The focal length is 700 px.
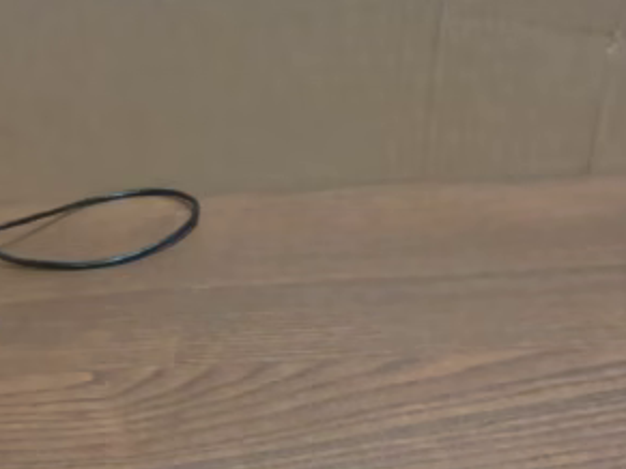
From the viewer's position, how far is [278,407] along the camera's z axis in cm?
36.2

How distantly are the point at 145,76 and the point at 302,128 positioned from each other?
0.138 metres

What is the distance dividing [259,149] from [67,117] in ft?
0.538

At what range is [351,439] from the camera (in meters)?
0.342

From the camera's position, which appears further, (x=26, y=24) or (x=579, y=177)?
(x=579, y=177)

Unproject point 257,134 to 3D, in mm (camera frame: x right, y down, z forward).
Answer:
(-49, -85, 605)

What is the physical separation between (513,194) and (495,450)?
0.316 metres

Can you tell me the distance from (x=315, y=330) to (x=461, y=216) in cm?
19.8

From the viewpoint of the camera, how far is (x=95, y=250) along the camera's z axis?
0.519 meters

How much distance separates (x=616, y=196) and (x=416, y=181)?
0.162m

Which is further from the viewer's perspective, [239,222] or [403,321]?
[239,222]

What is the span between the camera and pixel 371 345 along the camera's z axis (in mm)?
412

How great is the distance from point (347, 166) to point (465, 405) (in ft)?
0.997

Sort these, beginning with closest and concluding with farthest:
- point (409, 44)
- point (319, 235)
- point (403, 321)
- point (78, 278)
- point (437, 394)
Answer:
point (437, 394)
point (403, 321)
point (78, 278)
point (319, 235)
point (409, 44)

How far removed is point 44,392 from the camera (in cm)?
36.8

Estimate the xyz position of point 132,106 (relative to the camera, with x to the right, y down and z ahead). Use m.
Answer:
(-0.152, -0.107, 0.582)

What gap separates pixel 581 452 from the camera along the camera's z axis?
336 mm

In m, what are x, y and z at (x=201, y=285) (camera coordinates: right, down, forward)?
(-0.078, 0.035, 0.476)

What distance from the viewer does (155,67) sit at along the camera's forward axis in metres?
0.571

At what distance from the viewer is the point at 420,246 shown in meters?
0.526

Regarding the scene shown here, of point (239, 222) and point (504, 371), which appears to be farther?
point (239, 222)

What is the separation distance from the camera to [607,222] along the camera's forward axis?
1.843 ft

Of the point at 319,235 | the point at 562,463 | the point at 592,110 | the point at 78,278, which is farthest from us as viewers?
the point at 592,110
